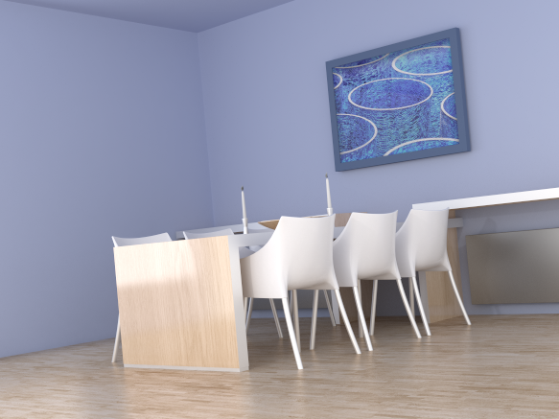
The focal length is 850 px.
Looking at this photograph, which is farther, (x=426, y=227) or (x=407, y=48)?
(x=407, y=48)

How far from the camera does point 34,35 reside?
689 cm

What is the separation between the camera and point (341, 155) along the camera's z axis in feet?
22.5

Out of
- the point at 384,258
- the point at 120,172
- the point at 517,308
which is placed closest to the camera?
the point at 384,258

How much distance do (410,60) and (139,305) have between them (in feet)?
9.21

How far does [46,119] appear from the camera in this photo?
690cm

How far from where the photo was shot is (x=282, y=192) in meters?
7.44

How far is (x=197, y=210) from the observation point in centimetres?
793

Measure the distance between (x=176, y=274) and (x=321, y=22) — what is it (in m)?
3.11

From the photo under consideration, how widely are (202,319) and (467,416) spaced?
208cm

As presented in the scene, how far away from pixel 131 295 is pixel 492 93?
9.43ft

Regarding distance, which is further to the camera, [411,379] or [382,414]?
[411,379]

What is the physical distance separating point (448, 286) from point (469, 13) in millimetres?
1980

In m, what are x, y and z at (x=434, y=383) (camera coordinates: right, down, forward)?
(0.66, 0.74, 3.56)

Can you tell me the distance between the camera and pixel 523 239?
18.9 feet

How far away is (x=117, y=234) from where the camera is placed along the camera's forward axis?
7.28 meters

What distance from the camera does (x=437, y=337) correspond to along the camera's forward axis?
5.03 meters

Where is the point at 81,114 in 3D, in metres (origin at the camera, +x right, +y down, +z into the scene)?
(-1.61, -0.78, 7.14)

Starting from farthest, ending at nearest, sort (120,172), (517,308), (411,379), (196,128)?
1. (196,128)
2. (120,172)
3. (517,308)
4. (411,379)

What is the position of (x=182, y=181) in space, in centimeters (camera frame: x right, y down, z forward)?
(-87, -25, 783)

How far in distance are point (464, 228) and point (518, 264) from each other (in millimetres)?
537

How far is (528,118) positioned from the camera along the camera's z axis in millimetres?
5789

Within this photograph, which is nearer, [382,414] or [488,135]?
[382,414]
